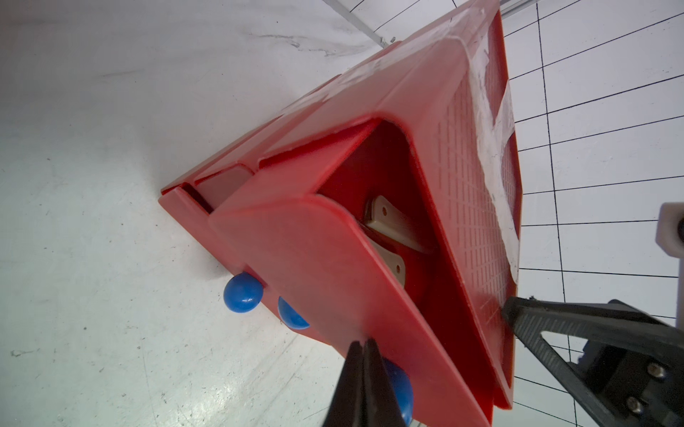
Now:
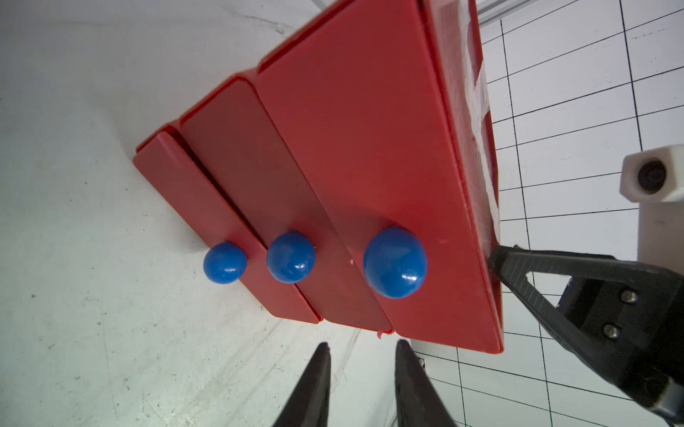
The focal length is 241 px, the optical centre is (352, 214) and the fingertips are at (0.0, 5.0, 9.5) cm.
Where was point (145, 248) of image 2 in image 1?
[174, 277]
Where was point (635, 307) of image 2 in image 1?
[663, 384]
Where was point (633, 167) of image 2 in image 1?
[671, 216]
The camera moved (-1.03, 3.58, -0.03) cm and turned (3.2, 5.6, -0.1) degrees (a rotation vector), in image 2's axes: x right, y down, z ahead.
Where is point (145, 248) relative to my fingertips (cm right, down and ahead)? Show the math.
Match in image 1: (174, 277)
Lens distortion: small
Corrected for the turn = (174, 277) rotated by (-3.2, -5.6, 0.1) degrees = (131, 297)
Parallax in y = 297 - 248 = 49 px
Pixels from centre = 297 - 214 = 83 px
Depth = (focal length * move down - pixels from centre * move ahead) / parallax = (241 * 3.58 - 83 * (-0.03)) / 49 = (862.78 - (-2.49)) / 49 = 865.27 / 49 = 17.7 cm
Right of the camera ≈ -15.4 cm
Down from the camera ≈ 2.4 cm
Offset = (right, down, depth) - fingertips = (-15.4, 2.4, 17.7) - (0.0, 5.0, 9.5) = (-15.4, -2.6, 8.2) cm
Would closing now pinch that exact spot? no
